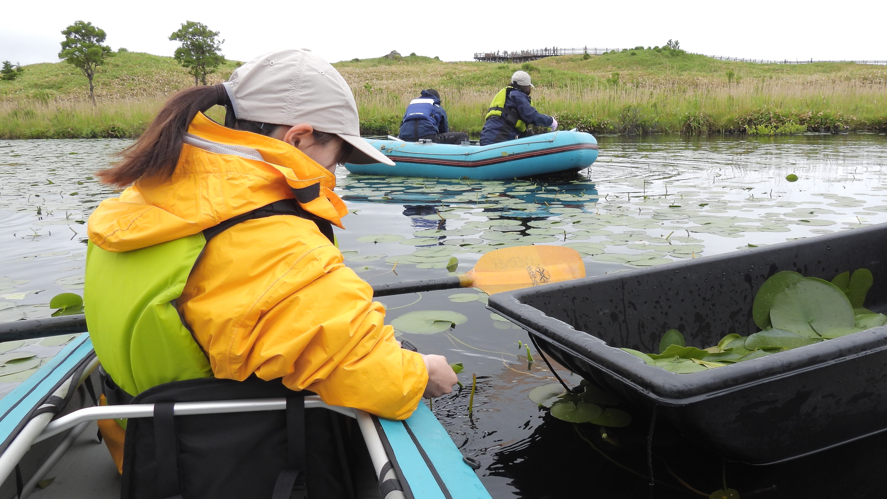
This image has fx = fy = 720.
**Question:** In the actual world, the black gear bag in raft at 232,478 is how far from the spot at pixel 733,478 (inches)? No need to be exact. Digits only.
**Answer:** 46

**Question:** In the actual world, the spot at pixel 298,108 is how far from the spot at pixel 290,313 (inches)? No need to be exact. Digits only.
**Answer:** 16

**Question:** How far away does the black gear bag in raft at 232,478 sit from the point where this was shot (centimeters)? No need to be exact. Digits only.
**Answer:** 124

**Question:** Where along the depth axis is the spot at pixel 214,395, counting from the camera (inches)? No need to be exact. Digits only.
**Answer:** 48

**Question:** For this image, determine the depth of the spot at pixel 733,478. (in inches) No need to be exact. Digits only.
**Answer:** 69

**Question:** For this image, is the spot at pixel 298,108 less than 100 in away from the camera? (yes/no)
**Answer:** yes

